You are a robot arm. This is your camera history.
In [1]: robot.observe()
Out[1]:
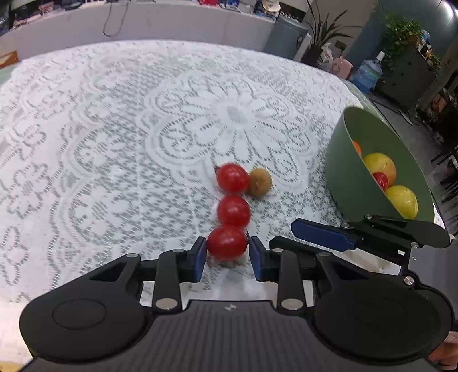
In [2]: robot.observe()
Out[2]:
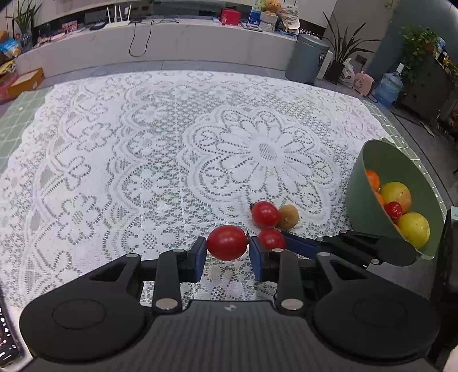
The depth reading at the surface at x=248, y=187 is 274 mm.
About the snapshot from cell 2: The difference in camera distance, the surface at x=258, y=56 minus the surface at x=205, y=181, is 1179 mm.
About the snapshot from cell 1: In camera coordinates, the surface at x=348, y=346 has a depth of 38 mm.
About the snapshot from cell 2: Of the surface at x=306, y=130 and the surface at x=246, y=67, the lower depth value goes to the surface at x=306, y=130.
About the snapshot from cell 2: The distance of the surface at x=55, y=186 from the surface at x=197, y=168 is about 202 mm.
